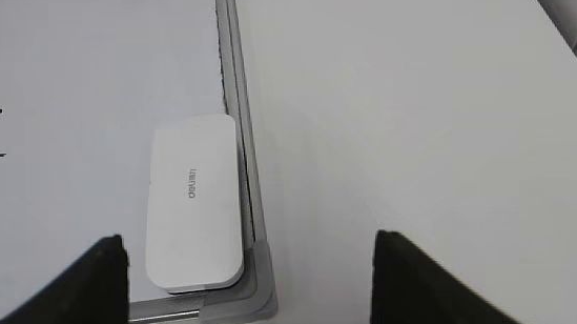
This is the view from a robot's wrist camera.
Question for the scene: gripper goes 30 centimetres ahead in its facing direction — is the grey corner cap at (251,301) still beyond it? Answer yes or no. Answer: No.
In the wrist camera image, what side-to-side and up-down translation aligns the tool tip with the grey corner cap at (251,301) in centimetres? A rough figure will do. Answer: 0 centimetres to the right; 14 centimetres down.
